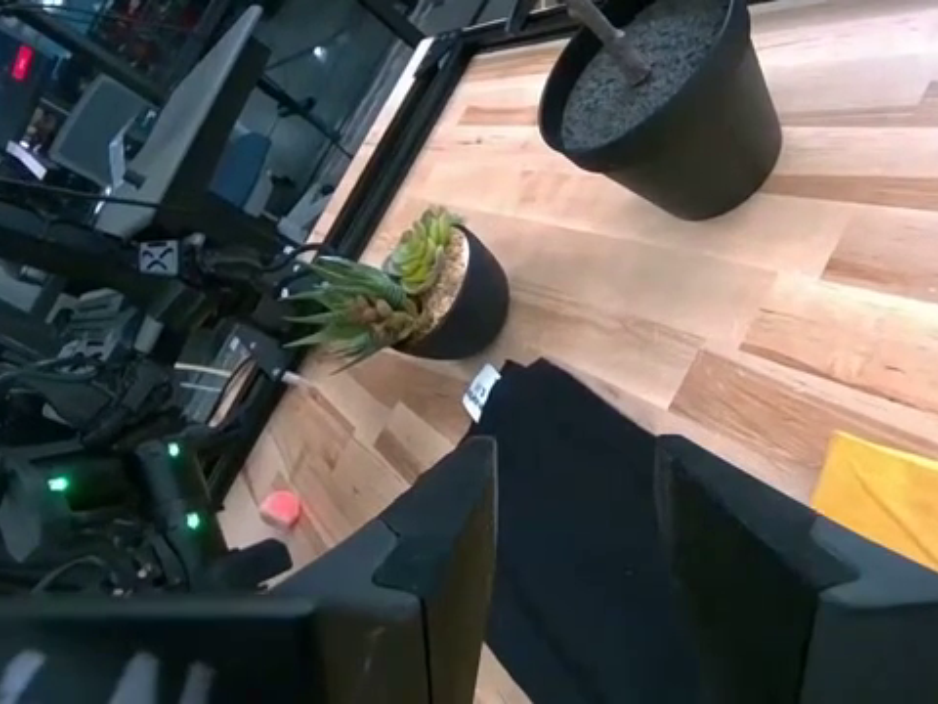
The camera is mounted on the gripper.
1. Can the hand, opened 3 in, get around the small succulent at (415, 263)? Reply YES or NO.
YES
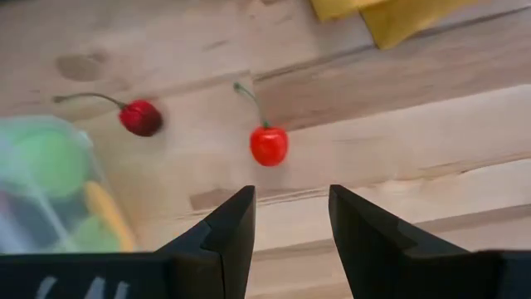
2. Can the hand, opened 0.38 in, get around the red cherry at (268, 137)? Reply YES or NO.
NO
